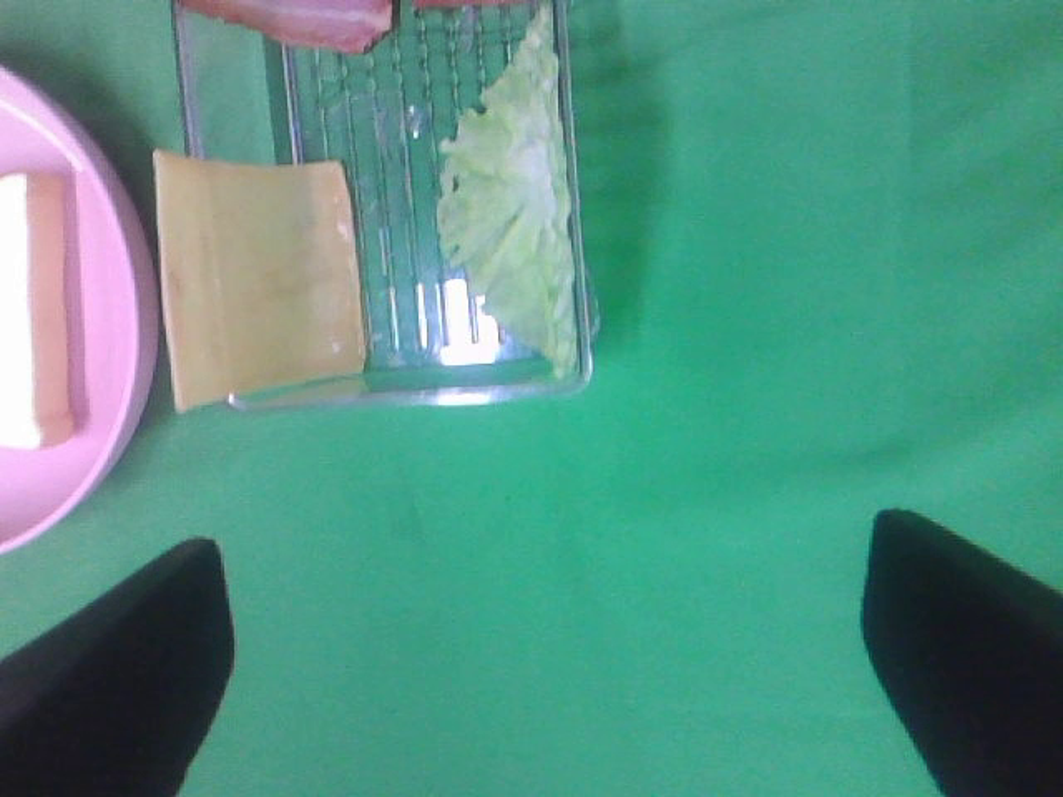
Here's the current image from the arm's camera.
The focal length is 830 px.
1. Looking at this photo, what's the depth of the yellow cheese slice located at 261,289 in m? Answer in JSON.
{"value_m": 0.301}
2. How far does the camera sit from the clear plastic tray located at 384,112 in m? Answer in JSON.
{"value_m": 0.317}
